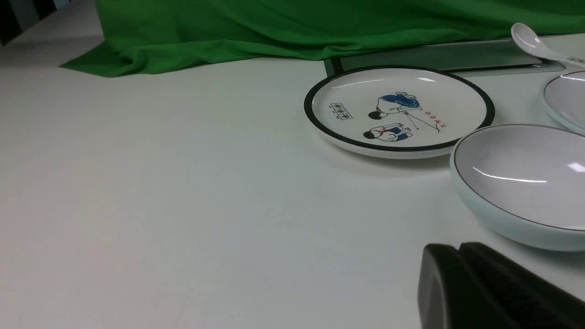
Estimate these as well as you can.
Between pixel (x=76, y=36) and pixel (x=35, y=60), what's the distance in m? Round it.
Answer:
0.11
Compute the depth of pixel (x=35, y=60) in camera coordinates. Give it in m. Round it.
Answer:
0.64
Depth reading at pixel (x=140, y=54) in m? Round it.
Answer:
0.57
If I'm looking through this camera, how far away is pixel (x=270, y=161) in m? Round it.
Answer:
0.39
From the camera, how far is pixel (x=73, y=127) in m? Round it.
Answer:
0.46
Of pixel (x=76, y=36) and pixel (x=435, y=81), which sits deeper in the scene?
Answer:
pixel (x=76, y=36)
